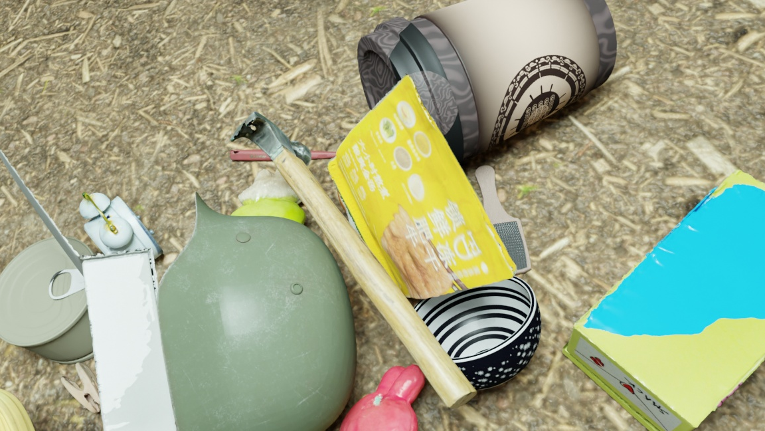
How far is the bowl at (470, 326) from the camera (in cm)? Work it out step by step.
Opposite edges: (424, 323), (535, 296)
Physical size across the line of sight ≈ 10.3 cm
Size in the image = √((535 − 424)² + (323 − 296)²) = 114 px
Focal length ≈ 610 px
Distance = focal length × physical size / size in the image = 610 × 10.3 / 114 = 55.1 cm
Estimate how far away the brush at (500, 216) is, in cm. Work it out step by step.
Opposite edges: (478, 167), (529, 270)
Physical size across the line of sight ≈ 12.1 cm
Size in the image = √((529 − 478)² + (270 − 167)²) = 115 px
Distance = focal length × physical size / size in the image = 610 × 12.1 / 115 = 64.2 cm
